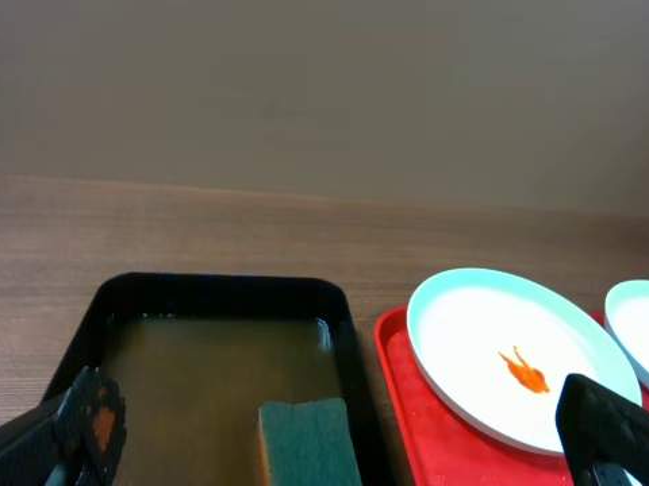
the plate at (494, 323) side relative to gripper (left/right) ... right
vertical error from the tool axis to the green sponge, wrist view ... down 136 mm
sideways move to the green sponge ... left 19 mm
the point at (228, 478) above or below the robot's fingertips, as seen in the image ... below
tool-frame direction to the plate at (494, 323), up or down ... down
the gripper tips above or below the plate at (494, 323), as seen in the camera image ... below
